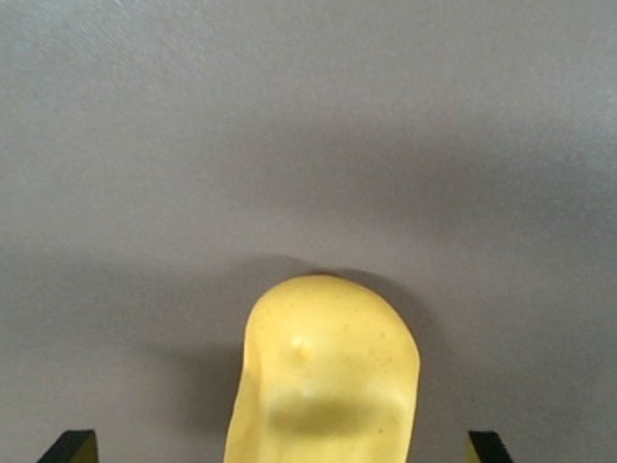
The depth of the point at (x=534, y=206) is 0.203m.
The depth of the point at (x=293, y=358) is 0.164m.
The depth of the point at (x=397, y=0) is 0.191m.
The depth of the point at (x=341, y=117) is 0.199m.
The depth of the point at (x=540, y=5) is 0.190m.
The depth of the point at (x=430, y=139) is 0.200m.
